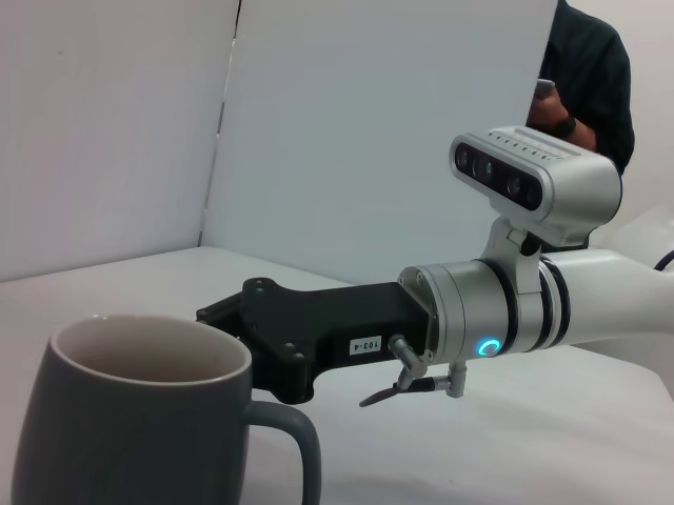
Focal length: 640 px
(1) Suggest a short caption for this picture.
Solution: Robot arm beside a mug
(2) which is deeper the cup seen at (137, 421) or the spot at (629, 386)
Solution: The spot at (629, 386).
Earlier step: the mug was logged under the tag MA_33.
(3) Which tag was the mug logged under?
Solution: MA_33
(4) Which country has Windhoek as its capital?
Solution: Namibia
(5) Work out whether the spot at (666, 189) or the spot at (160, 433) is the more distant one.
Solution: The spot at (666, 189).
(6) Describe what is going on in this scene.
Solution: A silver and white robot arm with a black gripper and a camera mounted on top reaches in from the right over a white surface. A mug stands in the foreground at the lower left. Behind a pale panel, part of a person in dark clothing can be seen.
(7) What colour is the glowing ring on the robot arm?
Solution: The glowing ring is light blue.
